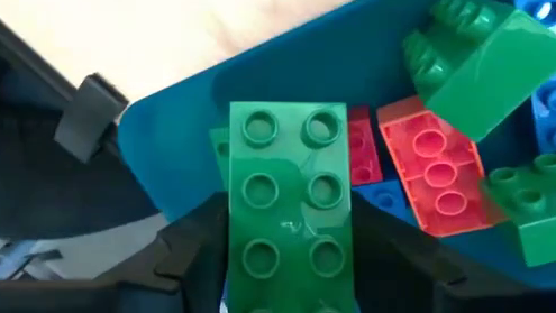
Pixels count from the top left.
Of pixel 244,191 and pixel 208,121, which has the smaller depth?
A. pixel 244,191
B. pixel 208,121
A. pixel 244,191
Range to pixel 364,25?
A. 5 centimetres
B. 27 centimetres
C. 15 centimetres
D. 9 centimetres
C. 15 centimetres
whether pixel 285,90 is farther from the viewer than pixel 270,145
A. No
B. Yes
B. Yes
How far are pixel 270,145 and pixel 377,73 from each other?
A. 9 centimetres
B. 4 centimetres
C. 6 centimetres
A. 9 centimetres
Pixel 377,73 is it farther from camera than pixel 304,265?
A. No
B. Yes
B. Yes
If you measured straight from pixel 285,90 to pixel 244,191 with a ruler, what would you get?
A. 10 centimetres
B. 18 centimetres
A. 10 centimetres
